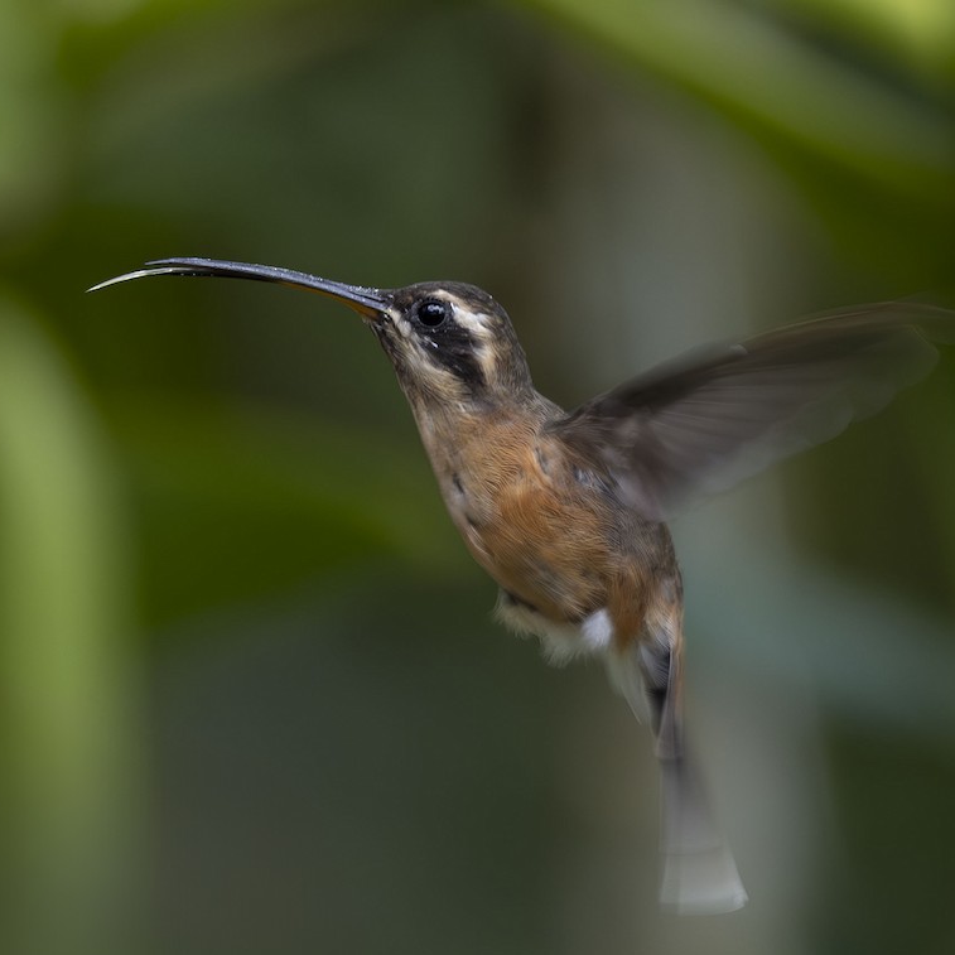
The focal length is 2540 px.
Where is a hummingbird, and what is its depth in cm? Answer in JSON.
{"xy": [617, 482], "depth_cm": 35.5}
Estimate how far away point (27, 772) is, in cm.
44.5
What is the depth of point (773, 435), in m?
0.34
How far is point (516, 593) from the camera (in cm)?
34.4
